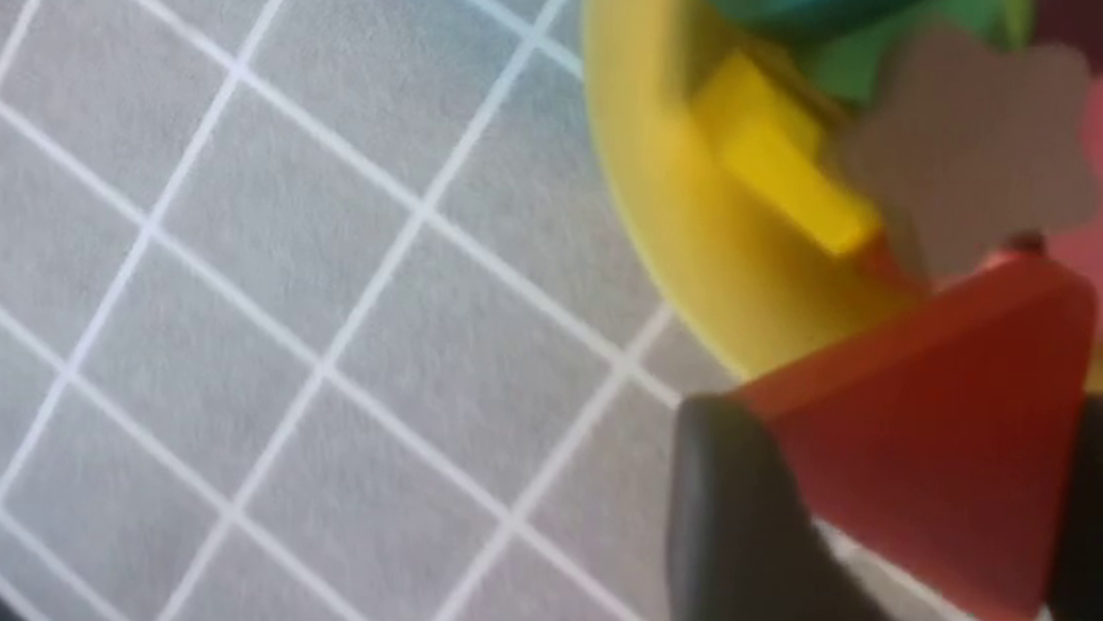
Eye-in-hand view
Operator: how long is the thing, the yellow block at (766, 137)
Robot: Tip to tip, the yellow block at (766, 137) measures about 3 centimeters.
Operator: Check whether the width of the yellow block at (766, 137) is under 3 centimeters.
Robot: Yes.
